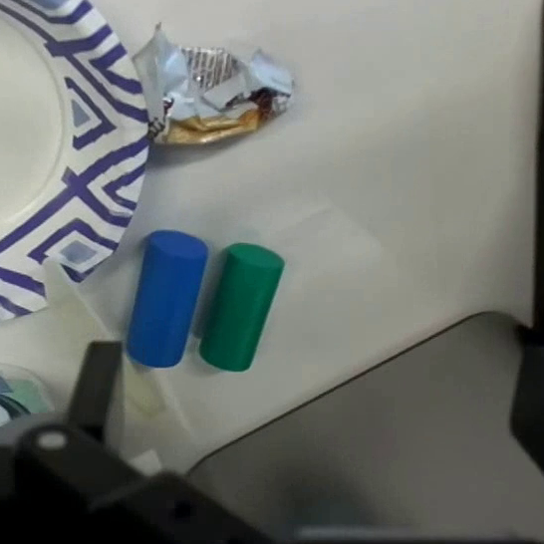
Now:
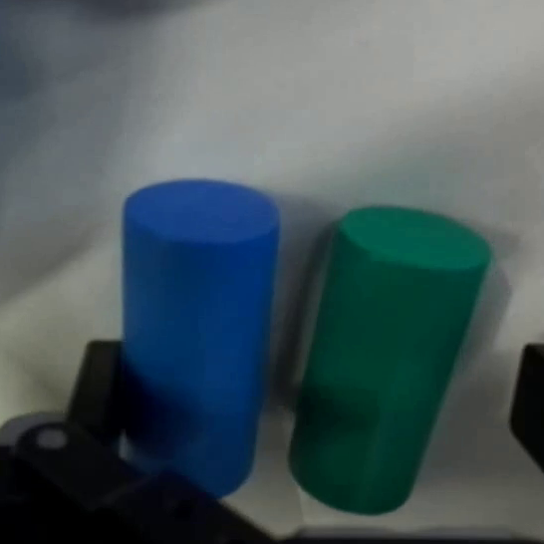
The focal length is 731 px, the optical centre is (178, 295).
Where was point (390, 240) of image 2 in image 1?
[247, 257]
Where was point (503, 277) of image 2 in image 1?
[284, 272]
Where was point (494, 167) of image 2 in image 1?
[282, 228]
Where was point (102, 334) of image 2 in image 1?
[119, 298]
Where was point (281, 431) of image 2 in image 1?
[190, 345]
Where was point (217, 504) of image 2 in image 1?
on the gripper
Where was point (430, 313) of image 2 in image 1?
[262, 285]
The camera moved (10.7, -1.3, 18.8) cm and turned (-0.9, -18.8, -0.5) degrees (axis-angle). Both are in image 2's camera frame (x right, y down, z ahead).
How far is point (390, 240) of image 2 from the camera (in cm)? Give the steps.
Same point in image 1: (247, 257)
Lens distortion: small
With the camera's turn undone = (247, 257) rotated by (0.9, 18.8, 0.5) degrees = (507, 243)
Disparity in x = 507 - 390 = 117 px
Pixels from centre = 507 - 178 = 329 px
Depth = (focal length * move right - pixels from centre * move ahead) / disparity = (731 * 10.7 - 329 * 18.8) / 117 = (7821.7 - 6185.2) / 117 = 1636.5 / 117 = 14.0 cm
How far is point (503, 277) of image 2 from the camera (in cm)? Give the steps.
Same point in image 1: (284, 272)
Lens distortion: small
With the camera's turn undone = (284, 272) rotated by (0.9, 18.8, 0.5) degrees = (552, 259)
Disparity in x = 552 - 503 = 49 px
Pixels from centre = 552 - 178 = 374 px
Depth = (focal length * move right - pixels from centre * move ahead) / disparity = (731 * 10.7 - 374 * 18.8) / 49 = (7821.7 - 7031.2) / 49 = 790.5 / 49 = 16.1 cm
